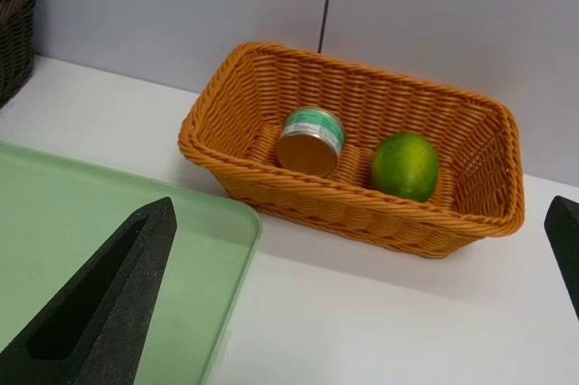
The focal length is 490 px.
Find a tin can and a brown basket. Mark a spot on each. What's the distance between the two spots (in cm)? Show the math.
Tin can: at (311, 134), depth ≈ 45.8 cm
Brown basket: at (274, 79), depth ≈ 52.2 cm
Offset in the image plane ≈ 8.4 cm
Depth offset = 52.2 − 45.8 = 6.4 cm
Distance = √(offset in the image plane² + depth offset²) = √(8.4² + 6.4²) = 10.6 cm
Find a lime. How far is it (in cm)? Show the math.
Position in the image: (404, 158)
Edge pixels: (373, 156), (438, 172)
Apparent size = √((438 − 373)² + (172 − 156)²) = 67 px
True size ≈ 6.3 cm
Depth = focal length × true size ÷ apparent size = 490 × 6.3 ÷ 67 = 46.1 cm
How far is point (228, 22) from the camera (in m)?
0.511
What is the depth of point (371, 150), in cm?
55.2
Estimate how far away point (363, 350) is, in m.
0.400
